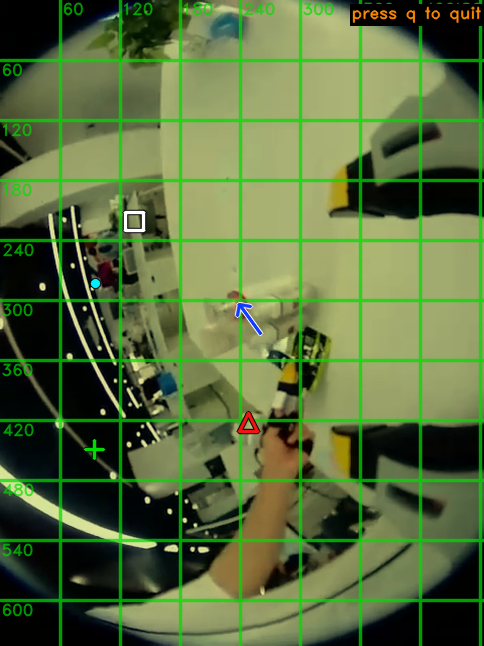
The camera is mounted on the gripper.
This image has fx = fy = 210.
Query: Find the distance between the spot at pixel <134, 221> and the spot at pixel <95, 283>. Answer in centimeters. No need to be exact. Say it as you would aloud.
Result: three hundred sixty-seven centimetres
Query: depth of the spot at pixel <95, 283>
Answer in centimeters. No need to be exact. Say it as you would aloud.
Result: four hundred sixty-two centimetres
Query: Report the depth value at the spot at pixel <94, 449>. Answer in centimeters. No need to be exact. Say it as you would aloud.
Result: two hundred sixty-two centimetres
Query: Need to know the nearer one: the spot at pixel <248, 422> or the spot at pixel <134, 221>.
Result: the spot at pixel <248, 422>
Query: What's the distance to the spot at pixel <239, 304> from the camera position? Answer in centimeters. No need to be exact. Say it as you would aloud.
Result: twenty-nine centimetres
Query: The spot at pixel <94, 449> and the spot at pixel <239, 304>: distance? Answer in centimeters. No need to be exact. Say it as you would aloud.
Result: four hundred twenty-five centimetres
